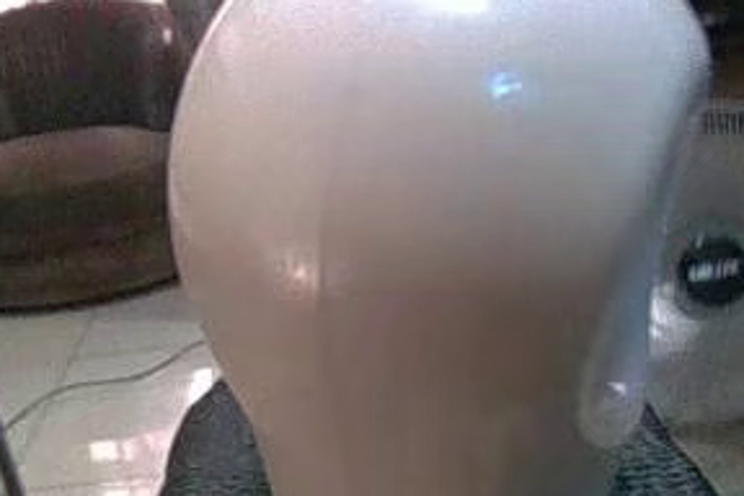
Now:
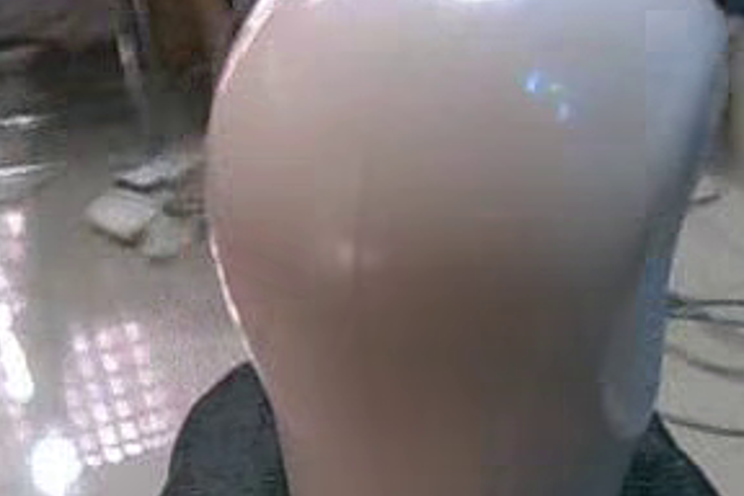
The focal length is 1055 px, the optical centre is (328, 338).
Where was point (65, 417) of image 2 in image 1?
out of view
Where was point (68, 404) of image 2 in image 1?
out of view
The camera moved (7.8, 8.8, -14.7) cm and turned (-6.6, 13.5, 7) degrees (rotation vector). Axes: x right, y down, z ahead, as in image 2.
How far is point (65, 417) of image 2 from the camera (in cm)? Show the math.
Same point in image 1: out of view, so can't triangulate
Depth ≈ 136.4 cm
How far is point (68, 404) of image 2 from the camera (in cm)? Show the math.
Same point in image 1: out of view, so can't triangulate
Depth ≈ 139.2 cm
